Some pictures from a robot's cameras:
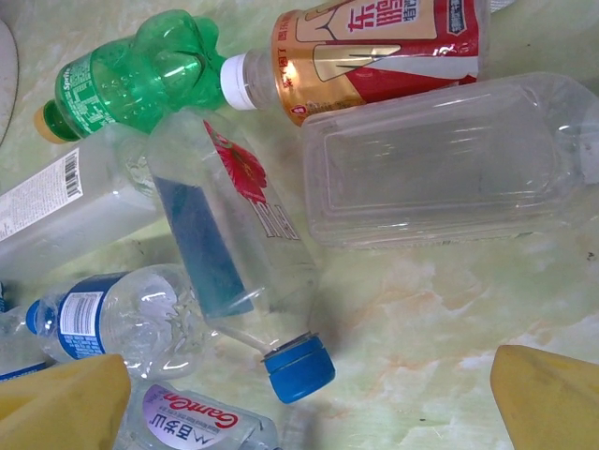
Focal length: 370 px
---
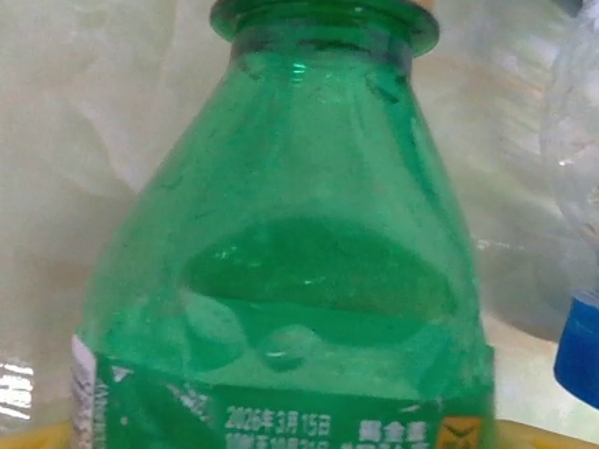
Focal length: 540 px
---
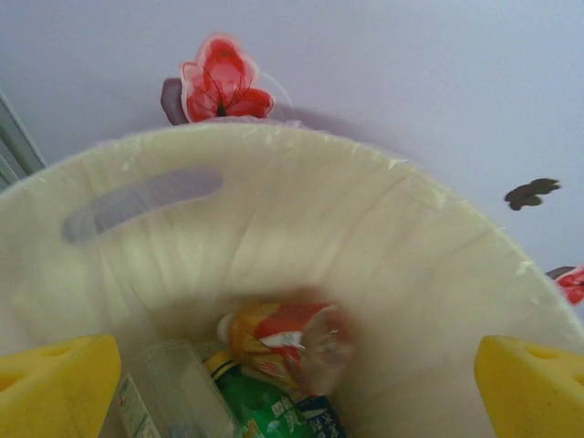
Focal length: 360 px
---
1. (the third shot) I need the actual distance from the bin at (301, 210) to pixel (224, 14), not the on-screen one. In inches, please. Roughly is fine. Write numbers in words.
Five inches.
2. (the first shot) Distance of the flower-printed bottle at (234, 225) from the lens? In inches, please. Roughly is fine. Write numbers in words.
Seven inches.
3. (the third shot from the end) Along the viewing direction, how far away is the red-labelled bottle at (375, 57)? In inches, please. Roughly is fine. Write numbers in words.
Six inches.
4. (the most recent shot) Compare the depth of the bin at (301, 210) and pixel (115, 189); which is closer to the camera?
Pixel (115, 189).
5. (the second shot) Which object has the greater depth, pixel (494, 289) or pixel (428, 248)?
Pixel (494, 289).
